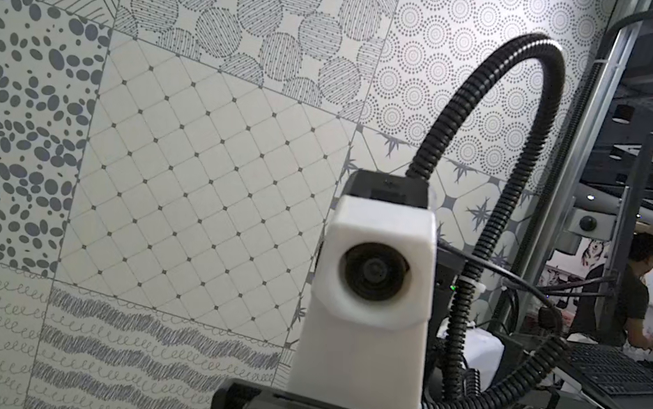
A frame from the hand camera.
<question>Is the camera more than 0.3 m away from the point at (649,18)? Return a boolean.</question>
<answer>True</answer>
